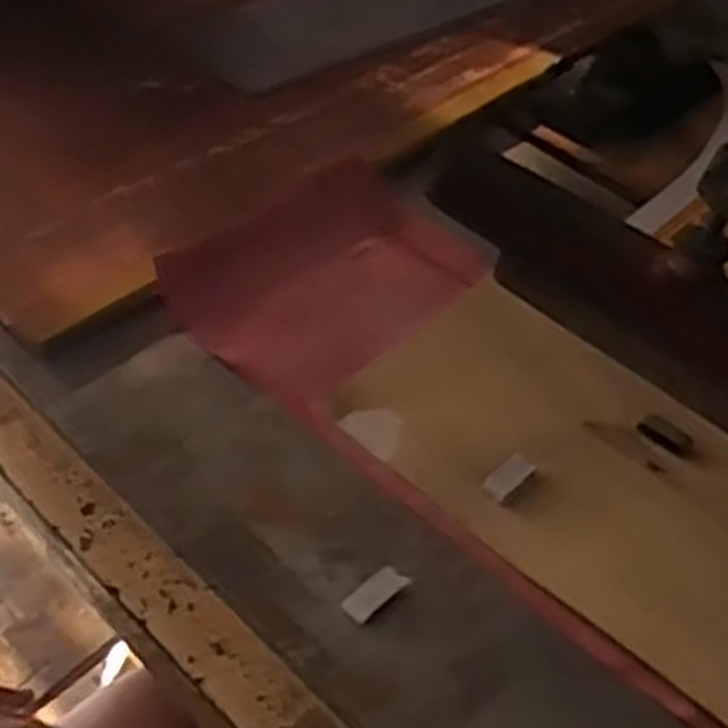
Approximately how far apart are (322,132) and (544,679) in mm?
384

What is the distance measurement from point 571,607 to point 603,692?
40 millimetres

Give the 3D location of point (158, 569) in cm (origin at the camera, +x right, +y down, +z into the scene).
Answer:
(-9.2, 9.1, 47.6)

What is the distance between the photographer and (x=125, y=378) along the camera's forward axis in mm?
545

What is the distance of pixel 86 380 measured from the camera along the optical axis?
53.8cm

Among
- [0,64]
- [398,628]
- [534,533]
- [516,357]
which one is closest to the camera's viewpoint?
[398,628]

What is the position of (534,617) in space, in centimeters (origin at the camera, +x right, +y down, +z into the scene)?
(7.2, 10.9, 48.8)

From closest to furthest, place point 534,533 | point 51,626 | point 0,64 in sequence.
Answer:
point 534,533, point 0,64, point 51,626

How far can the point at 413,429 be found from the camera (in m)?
0.550

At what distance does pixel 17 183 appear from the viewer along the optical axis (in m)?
0.621

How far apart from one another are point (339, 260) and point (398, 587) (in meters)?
0.222

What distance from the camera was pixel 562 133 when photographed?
77.0cm

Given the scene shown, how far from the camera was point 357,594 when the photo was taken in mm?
474

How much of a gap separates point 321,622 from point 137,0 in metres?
0.539

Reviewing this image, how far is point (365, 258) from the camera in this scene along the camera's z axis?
643 mm

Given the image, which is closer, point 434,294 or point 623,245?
point 623,245

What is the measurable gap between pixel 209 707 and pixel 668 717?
185 millimetres

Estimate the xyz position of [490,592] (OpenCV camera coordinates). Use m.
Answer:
(0.054, 0.100, 0.495)

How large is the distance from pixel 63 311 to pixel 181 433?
0.323 feet

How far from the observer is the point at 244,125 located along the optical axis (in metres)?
0.702

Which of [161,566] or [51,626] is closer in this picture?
[161,566]

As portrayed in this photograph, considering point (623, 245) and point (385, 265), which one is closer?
point (623, 245)

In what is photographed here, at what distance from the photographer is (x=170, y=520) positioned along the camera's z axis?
497mm
